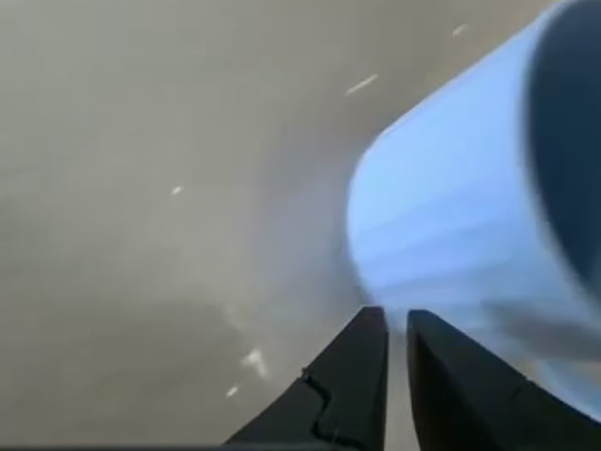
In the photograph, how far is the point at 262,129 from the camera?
0.195 metres

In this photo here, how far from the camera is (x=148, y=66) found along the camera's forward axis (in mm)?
186

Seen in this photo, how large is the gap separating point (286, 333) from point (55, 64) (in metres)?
0.109

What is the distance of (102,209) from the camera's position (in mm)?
171

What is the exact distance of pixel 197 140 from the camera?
0.186 m

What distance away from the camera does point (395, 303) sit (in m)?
0.166

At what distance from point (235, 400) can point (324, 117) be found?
102mm

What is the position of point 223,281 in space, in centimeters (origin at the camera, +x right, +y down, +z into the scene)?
(-2.4, 1.8, 17.9)

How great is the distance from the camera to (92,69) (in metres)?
0.179

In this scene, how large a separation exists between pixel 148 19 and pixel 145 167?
0.051m

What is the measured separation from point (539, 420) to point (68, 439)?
0.440ft

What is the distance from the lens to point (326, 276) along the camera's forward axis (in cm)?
19.1

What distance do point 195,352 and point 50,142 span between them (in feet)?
0.247

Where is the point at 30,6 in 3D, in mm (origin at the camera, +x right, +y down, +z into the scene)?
(-81, -67, 176)

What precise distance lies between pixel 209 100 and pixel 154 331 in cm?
7.8

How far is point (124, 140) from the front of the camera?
0.584ft

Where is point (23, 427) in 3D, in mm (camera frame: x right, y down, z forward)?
(-72, 53, 151)

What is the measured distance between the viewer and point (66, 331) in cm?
16.0
